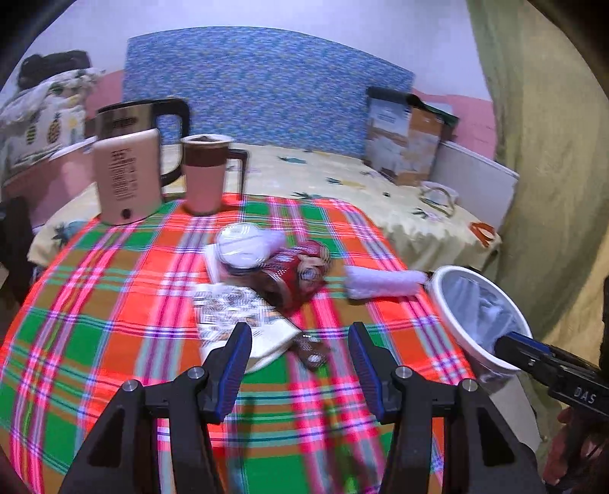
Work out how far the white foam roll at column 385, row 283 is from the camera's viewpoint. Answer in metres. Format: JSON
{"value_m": 0.256}

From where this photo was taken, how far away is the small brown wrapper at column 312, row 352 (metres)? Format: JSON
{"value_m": 0.187}

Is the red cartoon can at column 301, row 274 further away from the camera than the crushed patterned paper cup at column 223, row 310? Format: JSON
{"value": true}

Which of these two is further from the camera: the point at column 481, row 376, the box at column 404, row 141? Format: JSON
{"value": "box at column 404, row 141"}

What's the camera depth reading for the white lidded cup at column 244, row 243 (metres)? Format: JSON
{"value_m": 0.201}

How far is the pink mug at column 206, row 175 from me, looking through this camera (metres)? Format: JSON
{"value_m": 0.329}

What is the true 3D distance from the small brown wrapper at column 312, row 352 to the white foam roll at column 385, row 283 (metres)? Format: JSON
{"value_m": 0.122}

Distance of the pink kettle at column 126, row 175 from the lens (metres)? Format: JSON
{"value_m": 0.273}

